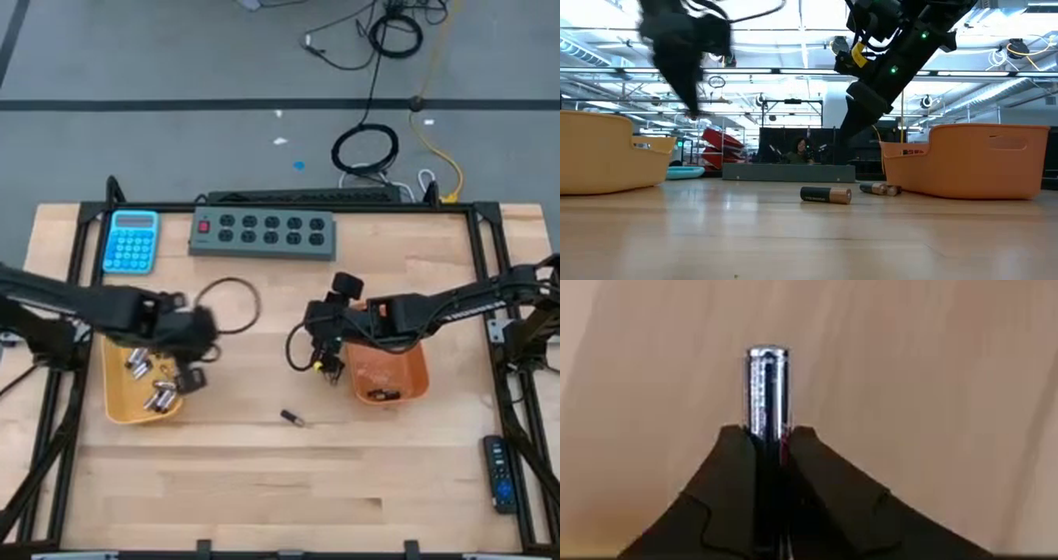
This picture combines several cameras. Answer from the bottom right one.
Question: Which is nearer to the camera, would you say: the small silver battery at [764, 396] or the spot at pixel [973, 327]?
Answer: The small silver battery at [764, 396].

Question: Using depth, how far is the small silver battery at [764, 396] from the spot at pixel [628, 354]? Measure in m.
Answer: 0.116 m.

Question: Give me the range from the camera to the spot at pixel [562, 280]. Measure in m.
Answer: 0.186 m.

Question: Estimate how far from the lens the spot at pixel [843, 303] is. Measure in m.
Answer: 0.206 m.

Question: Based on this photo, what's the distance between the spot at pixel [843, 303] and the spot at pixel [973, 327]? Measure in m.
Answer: 0.053 m.

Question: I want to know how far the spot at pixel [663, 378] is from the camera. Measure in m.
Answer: 0.197 m.

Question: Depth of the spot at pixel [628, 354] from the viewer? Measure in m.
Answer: 0.194 m.

